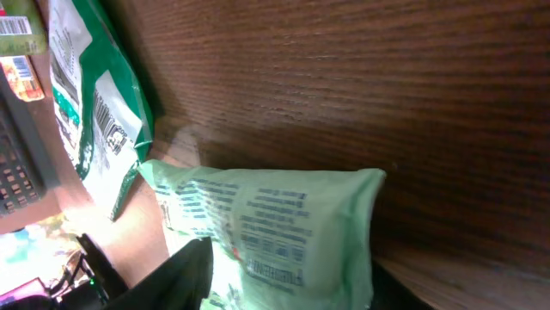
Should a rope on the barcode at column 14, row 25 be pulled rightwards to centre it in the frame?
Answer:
Yes.
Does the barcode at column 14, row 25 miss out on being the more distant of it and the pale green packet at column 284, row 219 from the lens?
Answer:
No.
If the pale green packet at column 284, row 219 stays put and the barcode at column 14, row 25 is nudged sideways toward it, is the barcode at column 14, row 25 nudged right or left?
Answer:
Right.
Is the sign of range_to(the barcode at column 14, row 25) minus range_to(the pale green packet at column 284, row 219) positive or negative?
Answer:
Positive.
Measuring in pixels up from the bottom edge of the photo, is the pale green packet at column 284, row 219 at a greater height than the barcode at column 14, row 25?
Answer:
No.
